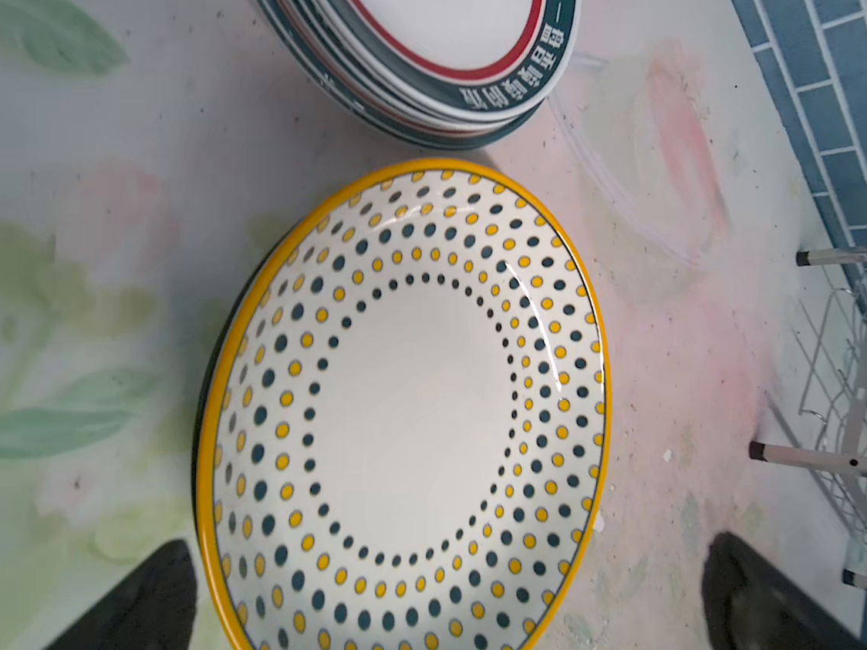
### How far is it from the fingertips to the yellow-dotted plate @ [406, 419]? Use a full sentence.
From the end effector fingertips to the yellow-dotted plate @ [406, 419] it is 16.4 cm.

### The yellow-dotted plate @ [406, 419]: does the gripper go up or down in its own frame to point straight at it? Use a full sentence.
In the gripper's own frame, the vertical direction toward the yellow-dotted plate @ [406, 419] is down.

